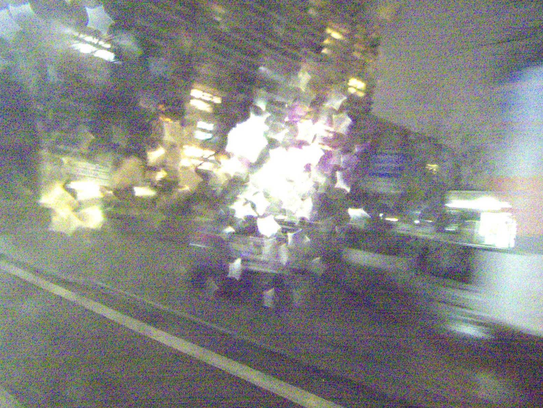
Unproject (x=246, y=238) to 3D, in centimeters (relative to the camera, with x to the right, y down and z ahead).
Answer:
(-42, 56, 563)

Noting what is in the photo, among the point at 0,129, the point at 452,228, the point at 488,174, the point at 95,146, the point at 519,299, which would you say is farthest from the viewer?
the point at 488,174

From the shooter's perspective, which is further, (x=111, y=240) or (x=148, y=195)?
(x=148, y=195)

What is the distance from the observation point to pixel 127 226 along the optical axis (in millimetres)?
12819

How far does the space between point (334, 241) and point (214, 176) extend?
1773cm

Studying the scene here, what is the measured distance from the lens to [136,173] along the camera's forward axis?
108 ft

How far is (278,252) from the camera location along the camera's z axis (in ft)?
18.7

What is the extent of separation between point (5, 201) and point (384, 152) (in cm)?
1153

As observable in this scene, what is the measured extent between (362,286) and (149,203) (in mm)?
20184

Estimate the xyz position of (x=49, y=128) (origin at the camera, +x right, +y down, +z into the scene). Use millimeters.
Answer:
(-8962, -2939, 13240)

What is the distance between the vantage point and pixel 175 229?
14.4 metres

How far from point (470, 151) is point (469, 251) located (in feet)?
22.7

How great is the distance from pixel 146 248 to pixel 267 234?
5143mm

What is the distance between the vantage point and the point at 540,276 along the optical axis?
4.57 m

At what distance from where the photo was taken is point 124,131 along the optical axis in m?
25.1

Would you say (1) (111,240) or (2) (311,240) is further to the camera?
(2) (311,240)

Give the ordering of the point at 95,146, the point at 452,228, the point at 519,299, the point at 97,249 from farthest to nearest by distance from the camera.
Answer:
the point at 95,146
the point at 452,228
the point at 97,249
the point at 519,299

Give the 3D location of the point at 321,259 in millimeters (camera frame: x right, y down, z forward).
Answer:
(1686, 1829, 11402)

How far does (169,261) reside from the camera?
26.2ft

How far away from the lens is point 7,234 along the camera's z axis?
8640mm

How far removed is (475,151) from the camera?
884cm

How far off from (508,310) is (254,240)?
150 inches

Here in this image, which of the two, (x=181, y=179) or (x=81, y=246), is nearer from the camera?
(x=81, y=246)
